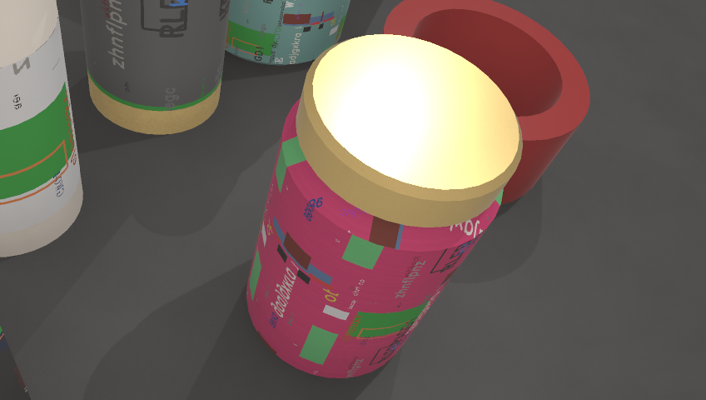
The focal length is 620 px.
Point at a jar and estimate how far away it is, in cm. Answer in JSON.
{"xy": [375, 199], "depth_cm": 14.9}
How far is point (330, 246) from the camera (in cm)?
16.5
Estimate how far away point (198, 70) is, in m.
0.260
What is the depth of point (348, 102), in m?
0.157
